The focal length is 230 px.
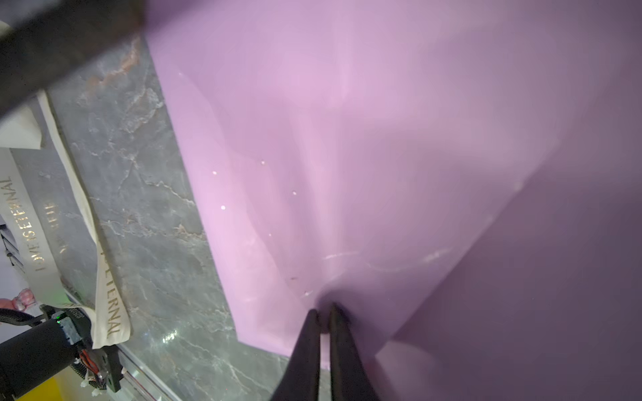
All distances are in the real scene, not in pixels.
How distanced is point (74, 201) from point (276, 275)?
0.239m

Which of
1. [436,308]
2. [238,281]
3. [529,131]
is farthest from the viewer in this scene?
[238,281]

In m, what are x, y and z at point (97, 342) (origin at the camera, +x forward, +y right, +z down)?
(0.201, -0.203, 0.125)

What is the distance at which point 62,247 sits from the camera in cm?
26.3

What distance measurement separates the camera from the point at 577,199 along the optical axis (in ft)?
0.172

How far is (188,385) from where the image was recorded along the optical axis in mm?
188

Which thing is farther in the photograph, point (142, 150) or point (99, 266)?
point (99, 266)

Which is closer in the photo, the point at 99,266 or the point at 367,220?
the point at 367,220

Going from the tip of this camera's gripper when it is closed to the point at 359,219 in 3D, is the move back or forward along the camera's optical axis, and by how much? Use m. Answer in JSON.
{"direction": "back", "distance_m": 0.018}

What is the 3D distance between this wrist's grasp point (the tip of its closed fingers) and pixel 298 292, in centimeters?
1.5

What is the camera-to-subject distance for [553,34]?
0.154ft

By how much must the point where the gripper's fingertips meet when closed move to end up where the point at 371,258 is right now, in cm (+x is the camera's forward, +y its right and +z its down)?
(-1.4, 1.8, -2.9)

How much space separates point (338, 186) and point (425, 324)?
2.13 inches

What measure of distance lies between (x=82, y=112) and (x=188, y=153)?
11.8 cm

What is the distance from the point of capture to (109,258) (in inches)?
7.96

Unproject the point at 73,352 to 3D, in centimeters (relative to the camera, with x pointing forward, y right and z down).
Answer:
(28.0, -31.3, 18.6)

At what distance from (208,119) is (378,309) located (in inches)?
3.89

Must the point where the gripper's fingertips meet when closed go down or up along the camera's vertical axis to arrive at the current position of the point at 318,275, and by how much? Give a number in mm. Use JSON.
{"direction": "up", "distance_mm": 19}

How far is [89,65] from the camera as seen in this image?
0.457 ft

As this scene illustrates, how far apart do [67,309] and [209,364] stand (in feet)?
0.885

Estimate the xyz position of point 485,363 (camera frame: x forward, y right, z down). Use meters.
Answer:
(0.073, 0.052, 0.052)

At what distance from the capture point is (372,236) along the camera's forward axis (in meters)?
0.077

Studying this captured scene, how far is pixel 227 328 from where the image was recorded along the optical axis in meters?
0.138

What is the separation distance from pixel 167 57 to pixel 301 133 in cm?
7.9

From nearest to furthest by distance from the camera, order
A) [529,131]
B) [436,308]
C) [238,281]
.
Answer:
[529,131]
[436,308]
[238,281]

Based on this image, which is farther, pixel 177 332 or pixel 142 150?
pixel 177 332

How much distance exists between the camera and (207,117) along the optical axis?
0.309 ft
